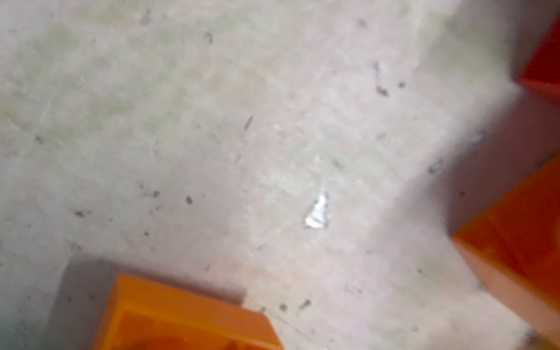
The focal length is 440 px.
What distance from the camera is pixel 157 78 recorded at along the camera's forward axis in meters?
0.072

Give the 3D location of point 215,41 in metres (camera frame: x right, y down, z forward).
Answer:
(-0.011, -0.021, 0.074)

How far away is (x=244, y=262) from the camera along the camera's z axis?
9.1cm

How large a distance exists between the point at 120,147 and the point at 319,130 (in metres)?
0.037

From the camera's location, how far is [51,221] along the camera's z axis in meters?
0.073

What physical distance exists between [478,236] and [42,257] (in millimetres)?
85

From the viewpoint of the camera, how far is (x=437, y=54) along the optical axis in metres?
0.090

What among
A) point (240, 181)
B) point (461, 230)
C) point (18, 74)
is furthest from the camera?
point (461, 230)

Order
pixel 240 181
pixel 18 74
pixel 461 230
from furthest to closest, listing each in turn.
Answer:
pixel 461 230 → pixel 240 181 → pixel 18 74

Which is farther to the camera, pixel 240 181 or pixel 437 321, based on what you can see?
pixel 437 321

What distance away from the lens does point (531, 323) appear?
103 millimetres

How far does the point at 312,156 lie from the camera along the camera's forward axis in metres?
0.088

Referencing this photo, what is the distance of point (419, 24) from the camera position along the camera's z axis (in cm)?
8.7

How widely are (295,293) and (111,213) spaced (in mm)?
43

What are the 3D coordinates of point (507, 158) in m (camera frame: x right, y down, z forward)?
(0.040, -0.003, 0.103)

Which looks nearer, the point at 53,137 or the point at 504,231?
the point at 53,137

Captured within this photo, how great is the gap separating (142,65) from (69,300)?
4.6 cm

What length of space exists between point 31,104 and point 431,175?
77mm

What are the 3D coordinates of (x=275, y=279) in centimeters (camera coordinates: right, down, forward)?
(-0.2, 2.0, 9.5)

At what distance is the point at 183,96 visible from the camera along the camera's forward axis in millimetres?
75

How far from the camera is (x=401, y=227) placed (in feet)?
0.331
